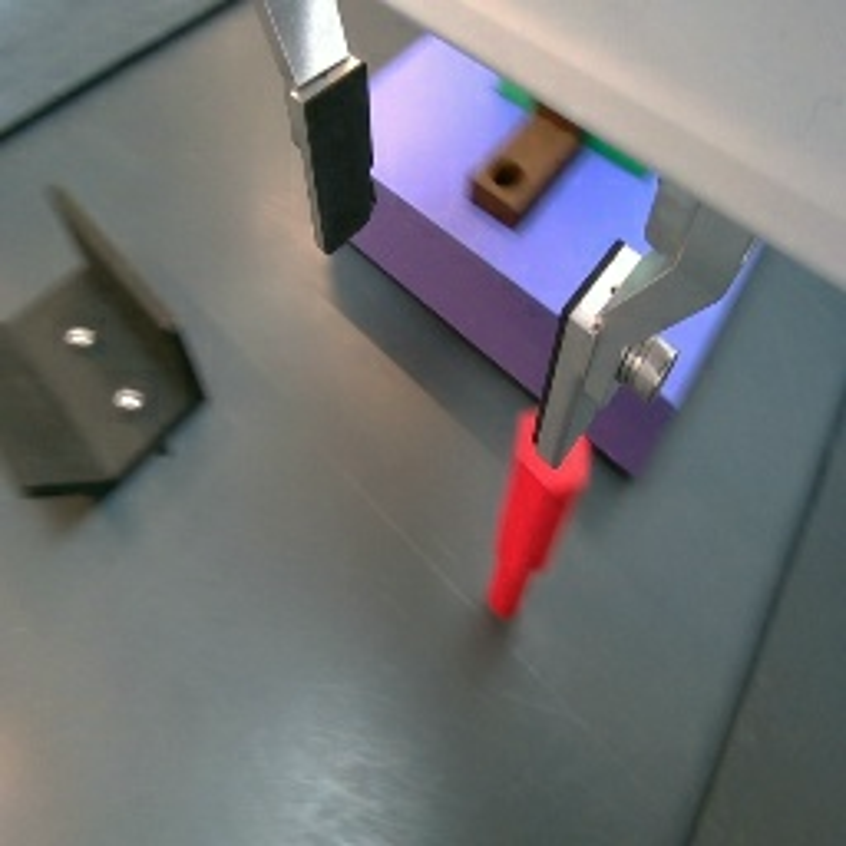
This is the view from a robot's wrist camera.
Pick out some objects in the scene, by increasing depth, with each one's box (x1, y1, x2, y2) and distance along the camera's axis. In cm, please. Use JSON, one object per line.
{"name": "brown block with hole", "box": [469, 106, 582, 228], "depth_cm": 27.5}
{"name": "black metal bracket", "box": [0, 188, 205, 496], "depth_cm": 28.8}
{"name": "purple box", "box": [354, 36, 740, 473], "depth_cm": 31.2}
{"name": "green plastic part", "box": [496, 79, 648, 178], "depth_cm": 31.5}

